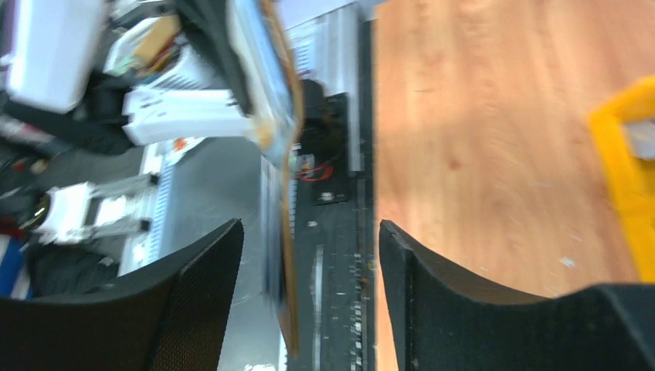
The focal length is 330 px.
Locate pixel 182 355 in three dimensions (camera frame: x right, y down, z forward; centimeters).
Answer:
(-3.6, 4.4, 8.5)

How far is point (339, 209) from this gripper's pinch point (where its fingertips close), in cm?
37.7

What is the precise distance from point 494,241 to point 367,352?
218 mm

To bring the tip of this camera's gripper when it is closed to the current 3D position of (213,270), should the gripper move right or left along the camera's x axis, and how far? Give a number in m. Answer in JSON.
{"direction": "left", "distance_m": 0.030}

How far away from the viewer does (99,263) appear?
0.83m

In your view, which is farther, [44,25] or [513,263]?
[513,263]

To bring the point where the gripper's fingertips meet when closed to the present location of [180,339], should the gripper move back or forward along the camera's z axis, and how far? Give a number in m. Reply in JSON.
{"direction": "back", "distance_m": 0.065}

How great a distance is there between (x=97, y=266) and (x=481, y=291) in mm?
980

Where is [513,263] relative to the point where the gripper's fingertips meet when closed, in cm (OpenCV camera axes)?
(22.9, 7.5, 24.0)

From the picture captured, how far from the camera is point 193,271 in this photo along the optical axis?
0.09 m

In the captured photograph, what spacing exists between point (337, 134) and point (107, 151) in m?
0.32

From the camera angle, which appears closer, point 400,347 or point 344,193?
point 400,347

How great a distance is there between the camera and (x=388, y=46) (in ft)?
1.90

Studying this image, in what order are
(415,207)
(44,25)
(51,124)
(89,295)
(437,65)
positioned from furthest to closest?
(437,65), (415,207), (51,124), (44,25), (89,295)

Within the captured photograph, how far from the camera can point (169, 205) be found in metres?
0.74

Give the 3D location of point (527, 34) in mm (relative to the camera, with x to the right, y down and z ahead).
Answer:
(288, -211, 465)

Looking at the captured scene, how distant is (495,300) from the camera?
0.199ft

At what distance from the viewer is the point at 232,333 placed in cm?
54.7

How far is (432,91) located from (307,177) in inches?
9.59

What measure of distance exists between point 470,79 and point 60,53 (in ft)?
1.62

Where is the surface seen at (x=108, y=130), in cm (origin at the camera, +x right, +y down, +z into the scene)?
(-25.8, -6.4, 39.4)

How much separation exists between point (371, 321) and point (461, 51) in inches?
16.56

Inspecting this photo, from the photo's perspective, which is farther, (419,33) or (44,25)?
(419,33)

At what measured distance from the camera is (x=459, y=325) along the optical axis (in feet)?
0.20

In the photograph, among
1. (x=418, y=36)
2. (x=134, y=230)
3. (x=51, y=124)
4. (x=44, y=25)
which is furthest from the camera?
(x=134, y=230)

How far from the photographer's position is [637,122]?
36.2 cm

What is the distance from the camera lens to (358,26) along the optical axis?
64.3 cm
